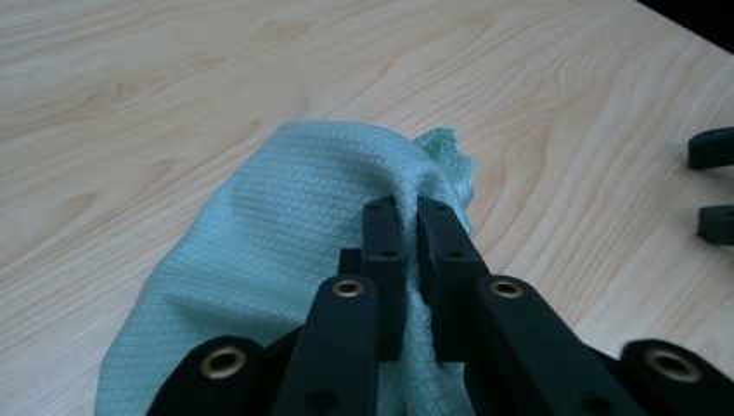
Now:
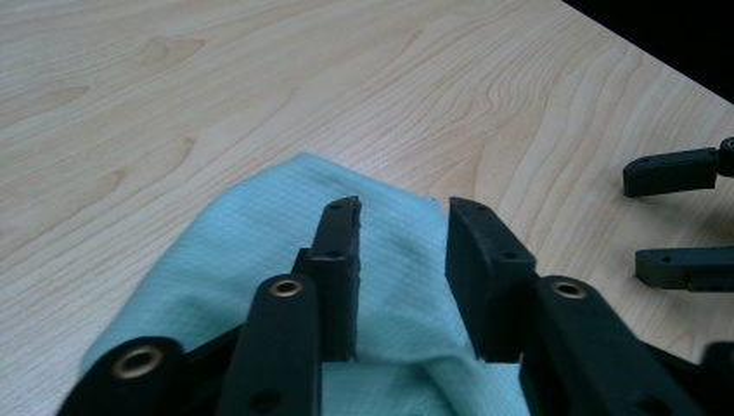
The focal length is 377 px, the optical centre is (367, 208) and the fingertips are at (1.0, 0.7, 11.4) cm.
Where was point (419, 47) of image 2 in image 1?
[493, 34]
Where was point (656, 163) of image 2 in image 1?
[721, 136]
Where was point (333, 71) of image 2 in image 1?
[419, 52]
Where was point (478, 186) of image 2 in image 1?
[548, 151]
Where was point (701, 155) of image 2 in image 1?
out of view
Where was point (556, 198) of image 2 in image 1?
[620, 166]
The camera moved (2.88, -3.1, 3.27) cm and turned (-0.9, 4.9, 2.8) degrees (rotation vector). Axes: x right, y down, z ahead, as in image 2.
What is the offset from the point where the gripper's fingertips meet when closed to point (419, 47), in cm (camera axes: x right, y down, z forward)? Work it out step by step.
Match in image 1: (493, 34)
Lens distortion: small
Without the rotation = (493, 34) rotated by (0.9, -4.9, -2.8) degrees = (450, 26)
Shift in x = 450 - 419 = 31 px
Pixels from centre = 450 - 367 = 83 px
Depth = (focal length · move right - pixels from centre · move ahead) / shift = (377 · 2.88 - 83 · 3.27) / 31 = (1085.76 - 271.41) / 31 = 814.35 / 31 = 26.3 cm
Right of the camera = (x - centre x) · depth / focal length = (419 - 367) · 26.3 / 377 = 3.6 cm
Down from the camera = (y - centre y) · depth / focal length = (47 - 208) · 26.3 / 377 = -11.2 cm
Offset = (right, down, depth) - fingertips = (3.6, -11.2, 26.3) - (1.0, 0.7, 11.4) = (2.6, -11.9, 14.9) cm
Between the fingers? no
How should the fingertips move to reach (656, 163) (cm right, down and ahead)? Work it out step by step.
Match in image 1: (721, 136)
Lens distortion: small
Without the rotation = (721, 136) rotated by (0.9, -4.9, -2.8) degrees = (662, 120)
Shift in y = 120 - 163 = -43 px
Pixels from centre = 120 - 208 = -88 px
Depth = (focal length · move down - pixels from centre · move ahead) / shift = (377 · (-3.1) - (-88) · 3.27) / (-43) = (-1168.7 - (-287.76)) / (-43) = -880.94 / (-43) = 20.5 cm
Right of the camera ≈ 15.9 cm
Down from the camera ≈ -2.5 cm
Offset = (right, down, depth) - fingertips = (15.9, -2.5, 20.5) - (1.0, 0.7, 11.4) = (14.9, -3.2, 9.1) cm
Between the fingers? no
